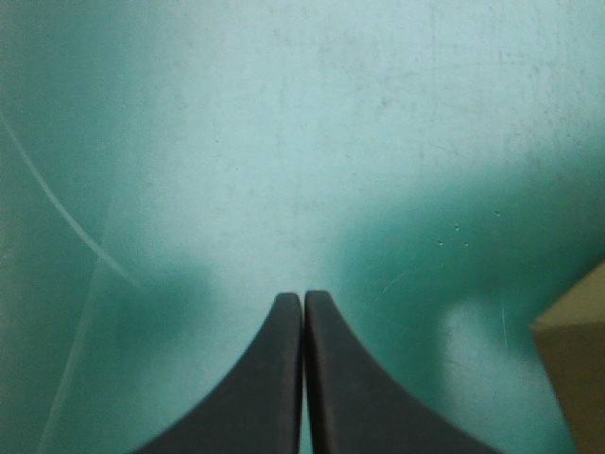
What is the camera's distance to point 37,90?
0.651 feet

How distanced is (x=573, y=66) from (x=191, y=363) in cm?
30.2

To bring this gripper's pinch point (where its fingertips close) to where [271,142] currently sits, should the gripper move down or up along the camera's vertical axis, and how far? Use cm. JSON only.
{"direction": "up", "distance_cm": 6.2}

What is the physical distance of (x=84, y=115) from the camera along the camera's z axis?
20.4 centimetres

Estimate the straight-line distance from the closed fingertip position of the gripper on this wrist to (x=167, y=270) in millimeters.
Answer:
108

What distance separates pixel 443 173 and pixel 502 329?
0.097 meters

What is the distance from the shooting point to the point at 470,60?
28.4 centimetres

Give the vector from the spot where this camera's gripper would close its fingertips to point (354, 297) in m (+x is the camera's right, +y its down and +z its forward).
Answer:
(0.028, 0.017, 0.122)

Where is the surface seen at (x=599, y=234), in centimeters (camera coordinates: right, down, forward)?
(19.7, 2.0, 31.0)

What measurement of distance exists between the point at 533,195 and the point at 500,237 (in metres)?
0.038

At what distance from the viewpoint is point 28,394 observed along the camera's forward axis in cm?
18.6

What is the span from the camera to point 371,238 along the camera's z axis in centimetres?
24.9

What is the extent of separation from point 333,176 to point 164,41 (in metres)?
0.105

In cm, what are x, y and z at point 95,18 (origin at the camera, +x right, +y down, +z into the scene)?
(-9.0, -8.2, 21.0)

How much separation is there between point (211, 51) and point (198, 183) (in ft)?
0.212

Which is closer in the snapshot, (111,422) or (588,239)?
(111,422)

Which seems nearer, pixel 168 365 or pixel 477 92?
pixel 168 365

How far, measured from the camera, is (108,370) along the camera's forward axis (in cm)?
19.8

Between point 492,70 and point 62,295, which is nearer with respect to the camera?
point 62,295

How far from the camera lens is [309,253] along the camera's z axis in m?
0.235

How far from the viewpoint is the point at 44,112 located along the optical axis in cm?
19.9

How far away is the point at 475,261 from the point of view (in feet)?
0.891

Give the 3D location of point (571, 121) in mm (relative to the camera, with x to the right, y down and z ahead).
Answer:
(179, -54, 310)

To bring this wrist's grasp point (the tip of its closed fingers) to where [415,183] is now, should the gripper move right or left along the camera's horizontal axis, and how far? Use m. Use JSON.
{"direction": "right", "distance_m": 0.064}

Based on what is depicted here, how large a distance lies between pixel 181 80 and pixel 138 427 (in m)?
0.154
